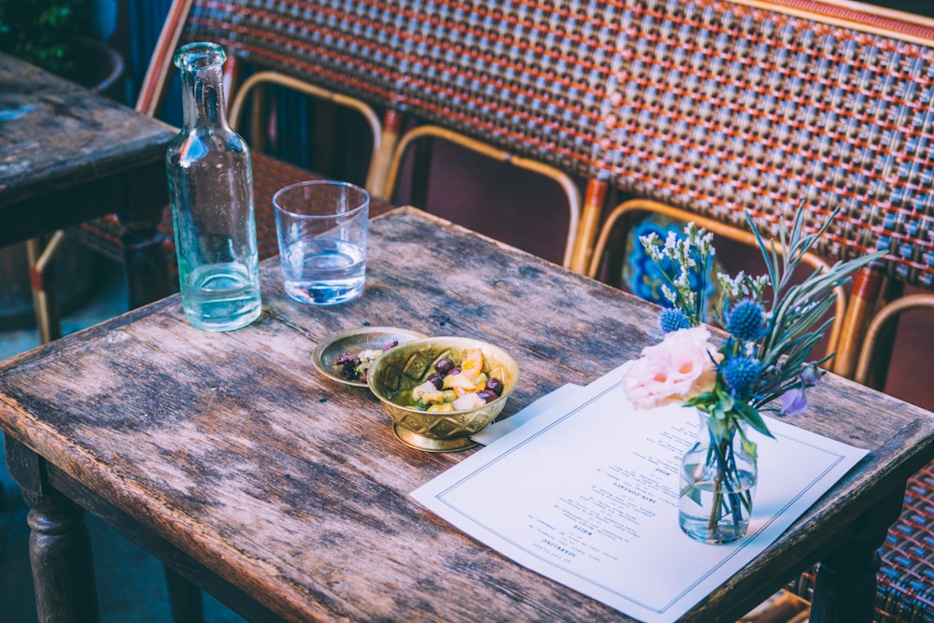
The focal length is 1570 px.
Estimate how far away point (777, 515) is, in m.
1.184
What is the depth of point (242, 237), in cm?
142.0
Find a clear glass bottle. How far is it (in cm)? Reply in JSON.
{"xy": [213, 200], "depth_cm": 142.4}
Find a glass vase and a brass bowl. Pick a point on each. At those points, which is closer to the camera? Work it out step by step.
Glass vase: at (716, 486), depth ≈ 113.4 cm
Brass bowl: at (416, 373), depth ≈ 130.4 cm
Depths: 113.4 < 130.4
Answer: glass vase
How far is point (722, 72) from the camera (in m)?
1.849
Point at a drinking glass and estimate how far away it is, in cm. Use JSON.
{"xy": [322, 240], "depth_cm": 148.8}
